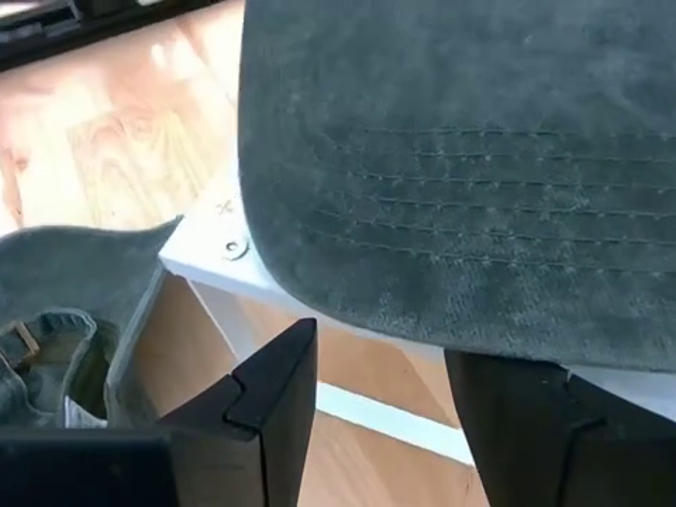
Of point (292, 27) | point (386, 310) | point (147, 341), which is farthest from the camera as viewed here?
point (147, 341)

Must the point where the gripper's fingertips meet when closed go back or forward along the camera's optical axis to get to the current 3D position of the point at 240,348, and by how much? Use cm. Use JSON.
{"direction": "forward", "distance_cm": 11.1}

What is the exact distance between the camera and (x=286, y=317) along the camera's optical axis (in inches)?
11.08

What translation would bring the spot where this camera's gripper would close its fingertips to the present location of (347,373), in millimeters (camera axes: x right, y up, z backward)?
(-5, -50, -152)

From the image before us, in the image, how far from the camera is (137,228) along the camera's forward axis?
1.092 ft

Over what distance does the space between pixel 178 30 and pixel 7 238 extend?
0.985 feet

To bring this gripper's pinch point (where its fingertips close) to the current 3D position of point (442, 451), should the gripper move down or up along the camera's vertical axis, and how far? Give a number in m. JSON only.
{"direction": "down", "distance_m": 0.083}

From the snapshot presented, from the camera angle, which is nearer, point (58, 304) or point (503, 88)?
point (503, 88)

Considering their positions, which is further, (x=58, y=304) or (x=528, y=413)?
(x=58, y=304)

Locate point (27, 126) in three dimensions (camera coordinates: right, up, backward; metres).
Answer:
(-0.283, 0.116, -0.410)

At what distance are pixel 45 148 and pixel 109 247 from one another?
0.492 ft

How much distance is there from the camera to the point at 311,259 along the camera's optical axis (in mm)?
98

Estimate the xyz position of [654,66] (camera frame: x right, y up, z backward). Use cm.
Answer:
(5.9, 3.5, -8.5)

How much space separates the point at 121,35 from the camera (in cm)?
49.0

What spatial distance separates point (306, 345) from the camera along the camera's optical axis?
8.6 cm

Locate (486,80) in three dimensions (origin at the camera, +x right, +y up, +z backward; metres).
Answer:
(0.030, 0.035, -0.092)

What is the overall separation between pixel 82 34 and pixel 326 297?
52.4 cm

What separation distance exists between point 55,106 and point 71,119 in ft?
0.098

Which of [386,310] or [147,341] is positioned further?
[147,341]

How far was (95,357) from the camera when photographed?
224mm

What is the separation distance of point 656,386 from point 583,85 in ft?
0.216

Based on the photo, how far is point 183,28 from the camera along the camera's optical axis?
1.608 ft

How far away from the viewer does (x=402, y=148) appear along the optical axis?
95 mm

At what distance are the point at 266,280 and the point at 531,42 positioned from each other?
0.093 m

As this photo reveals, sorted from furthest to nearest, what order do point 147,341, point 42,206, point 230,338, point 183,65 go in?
1. point 183,65
2. point 42,206
3. point 147,341
4. point 230,338

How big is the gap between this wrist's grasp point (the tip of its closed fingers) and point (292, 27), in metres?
0.077

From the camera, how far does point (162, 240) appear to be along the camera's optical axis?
302 millimetres
